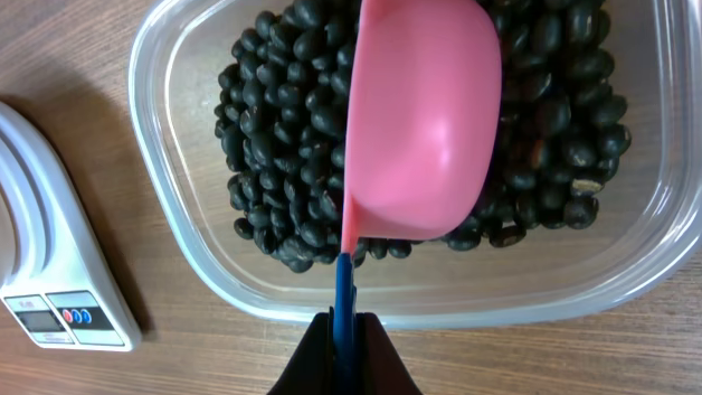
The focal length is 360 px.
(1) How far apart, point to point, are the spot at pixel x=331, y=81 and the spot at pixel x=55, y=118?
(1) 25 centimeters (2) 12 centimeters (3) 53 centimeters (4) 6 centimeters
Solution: 1
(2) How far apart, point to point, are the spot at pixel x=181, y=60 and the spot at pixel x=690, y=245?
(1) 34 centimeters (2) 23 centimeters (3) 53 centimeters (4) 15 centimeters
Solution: 2
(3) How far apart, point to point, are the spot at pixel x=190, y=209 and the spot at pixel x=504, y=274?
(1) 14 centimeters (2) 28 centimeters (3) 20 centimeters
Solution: 1
